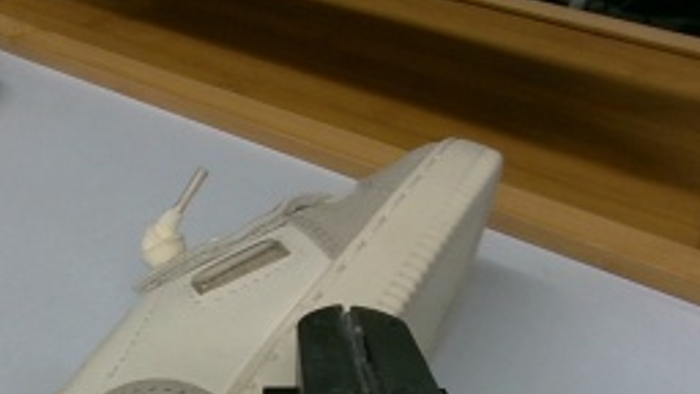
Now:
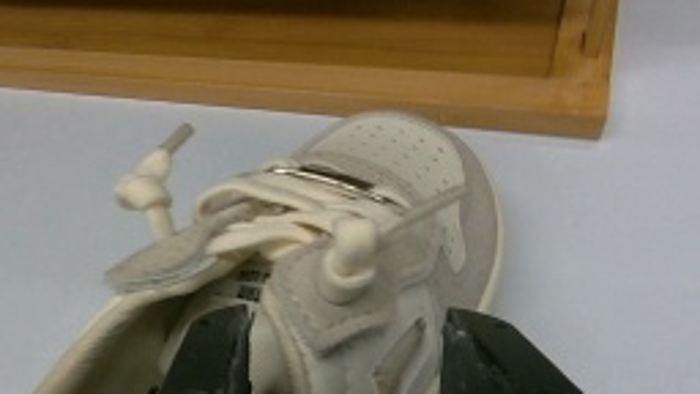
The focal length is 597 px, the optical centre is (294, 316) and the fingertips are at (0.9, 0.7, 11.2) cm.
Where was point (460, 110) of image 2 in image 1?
[619, 260]
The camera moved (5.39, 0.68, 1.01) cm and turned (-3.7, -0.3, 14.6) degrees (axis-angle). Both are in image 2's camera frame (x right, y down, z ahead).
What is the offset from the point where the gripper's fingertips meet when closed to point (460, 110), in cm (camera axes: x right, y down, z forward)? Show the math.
Match in image 1: (619, 260)
Lens distortion: small
Without the rotation = (619, 260) rotated by (3.7, 0.3, -14.6) degrees = (597, 139)
Disparity in x = 597 - 460 = 137 px
Pixels from centre = 597 - 294 = 303 px
Depth = (focal length · move right - pixels from centre · move ahead) / disparity = (597 · 5.39 - 303 · 1.01) / 137 = (3217.83 - 306.03) / 137 = 2911.8 / 137 = 21.3 cm
Right of the camera = (x - centre x) · depth / focal length = (460 - 294) · 21.3 / 597 = 5.9 cm
Down from the camera = (y - centre y) · depth / focal length = (110 - 316) · 21.3 / 597 = -7.3 cm
From the fingertips = (right, down, depth) - fingertips = (5.9, -7.3, 21.3) - (0.9, 0.7, 11.2) = (5.0, -8.0, 10.1) cm
If I closed now, would that point be between the fingertips? no
